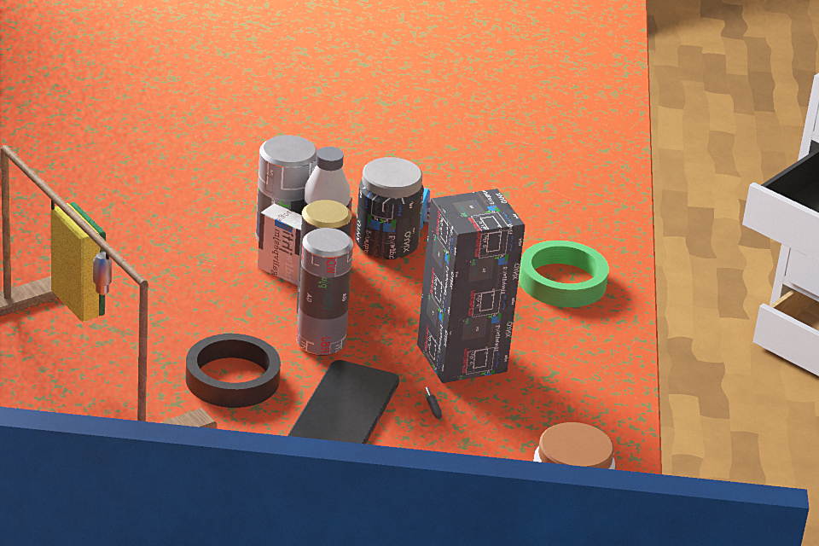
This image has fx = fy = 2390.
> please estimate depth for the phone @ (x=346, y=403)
The phone @ (x=346, y=403) sits about 2.47 metres away.
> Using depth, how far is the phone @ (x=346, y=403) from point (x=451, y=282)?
0.17 metres
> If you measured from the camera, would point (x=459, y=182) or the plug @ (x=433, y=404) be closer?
The plug @ (x=433, y=404).
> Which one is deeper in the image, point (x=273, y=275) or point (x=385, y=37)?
It would be point (x=385, y=37).
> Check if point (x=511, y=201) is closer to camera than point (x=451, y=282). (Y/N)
N
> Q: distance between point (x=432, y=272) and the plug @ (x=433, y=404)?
Around 0.14 metres.
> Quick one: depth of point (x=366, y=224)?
Estimated at 2.70 metres.
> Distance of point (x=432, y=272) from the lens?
It's about 2.51 metres away.
